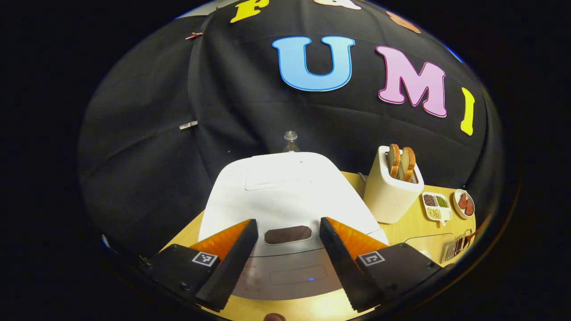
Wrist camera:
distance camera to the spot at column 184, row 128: 61.0 centimetres.
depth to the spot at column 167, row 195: 56.5 centimetres.
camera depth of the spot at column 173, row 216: 59.6 centimetres.
